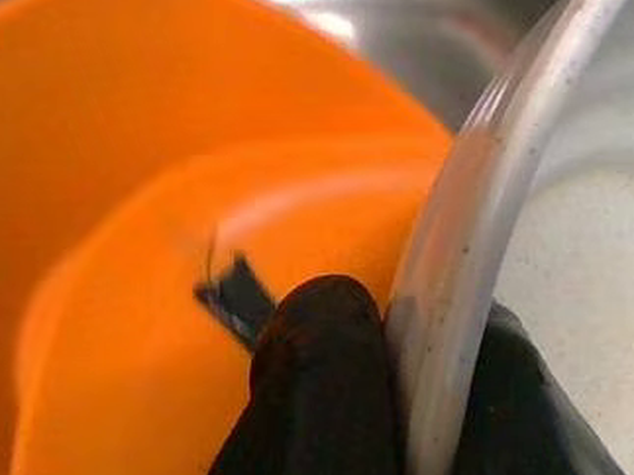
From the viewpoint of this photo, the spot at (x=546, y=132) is 63 millimetres away.
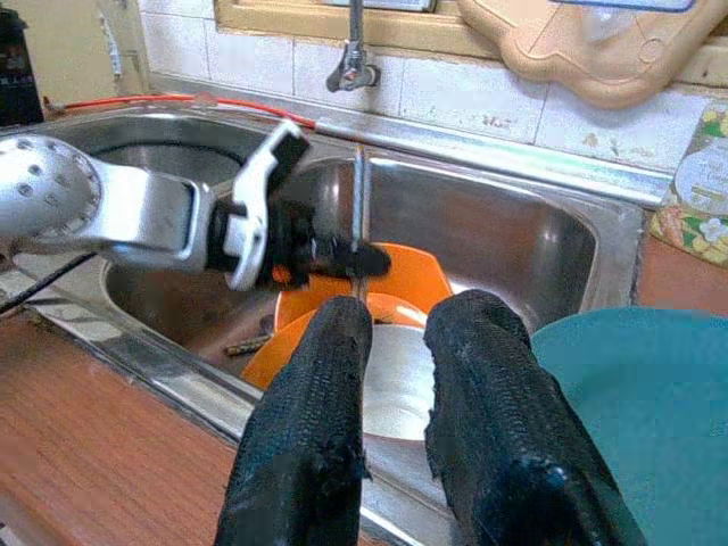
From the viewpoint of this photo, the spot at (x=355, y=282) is 335 millimetres away.
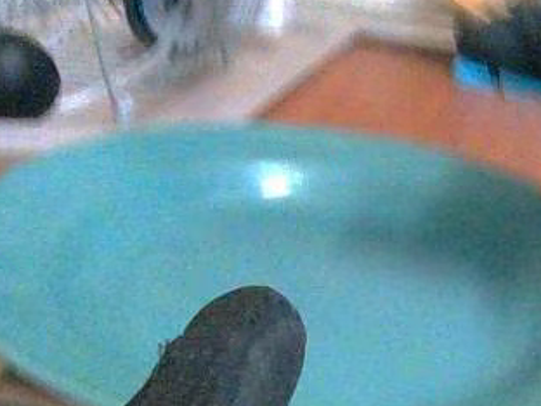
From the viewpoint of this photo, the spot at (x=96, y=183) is 290 millimetres away.
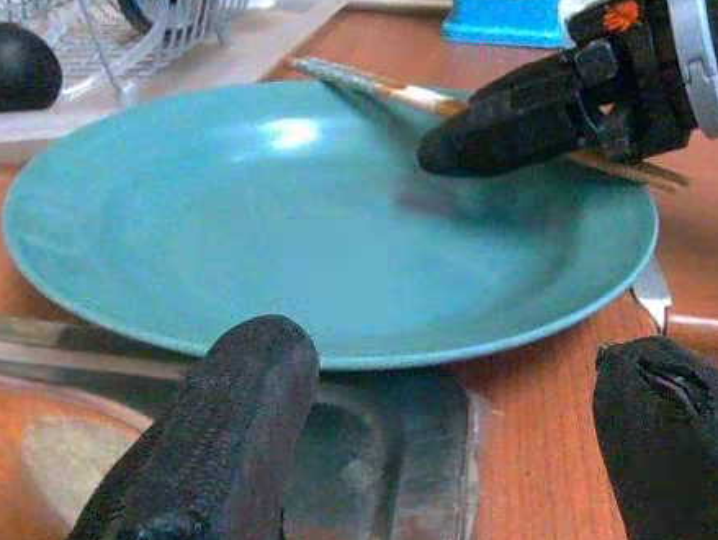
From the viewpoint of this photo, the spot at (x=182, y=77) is 463 millimetres away.
